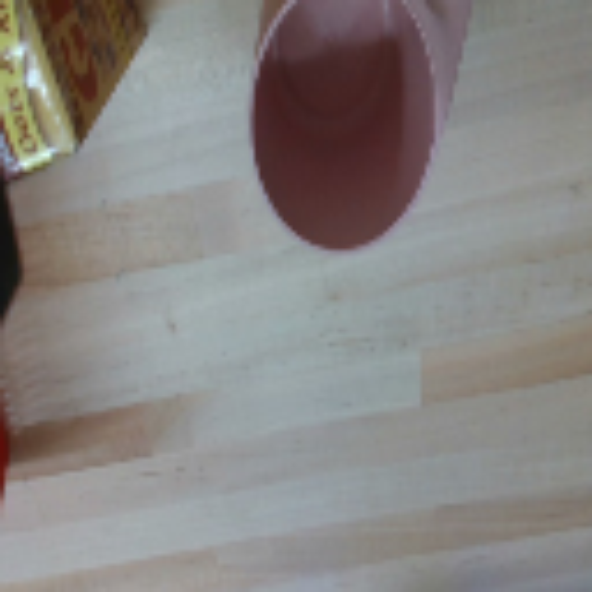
The camera sees the spot at pixel (520, 515) at a depth of 0.436 m.
Of the spot at pixel (302, 48) and the spot at pixel (455, 372), the camera is farther from the spot at pixel (455, 372).
Measured from the camera, the spot at pixel (335, 182) is 0.284 m away.
